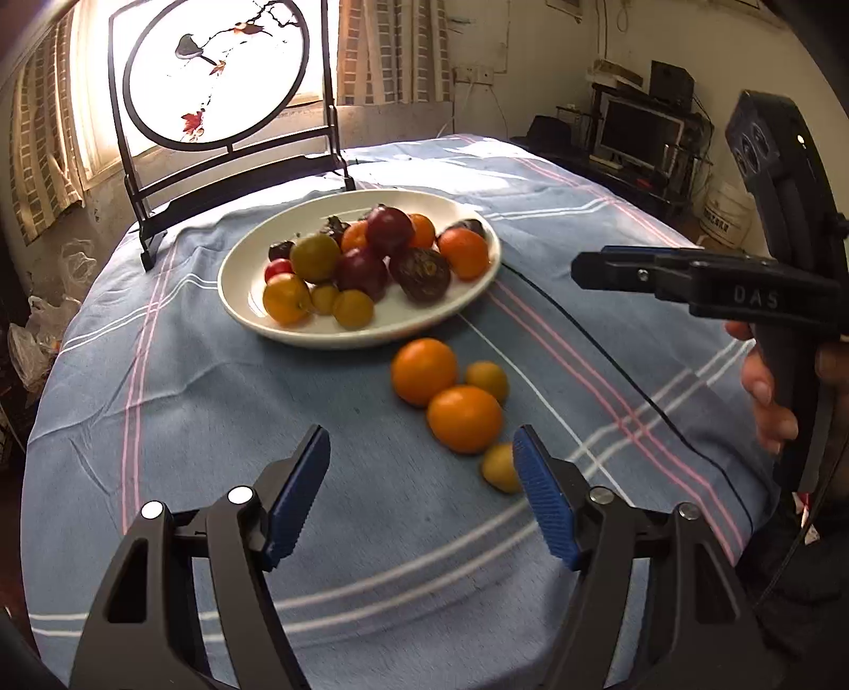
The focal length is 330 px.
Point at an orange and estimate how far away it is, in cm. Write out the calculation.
Position in the image: (423, 365)
Edge pixels: (394, 391), (450, 349)
Size in pixels = √((450 - 394)² + (391 - 349)²) = 70 px
Physical size ≈ 3.9 cm
Distance from the camera = focal length × physical size / size in pixels = 330 × 3.9 / 70 = 18.4 cm
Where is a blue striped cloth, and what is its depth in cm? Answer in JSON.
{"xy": [423, 578], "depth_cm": 12.6}
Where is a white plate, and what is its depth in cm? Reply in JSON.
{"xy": [243, 291], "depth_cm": 25.3}
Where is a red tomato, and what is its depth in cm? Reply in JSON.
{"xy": [278, 267], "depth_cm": 24.7}
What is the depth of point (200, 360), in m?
0.212
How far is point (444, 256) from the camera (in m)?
0.247
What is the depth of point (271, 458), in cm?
16.8
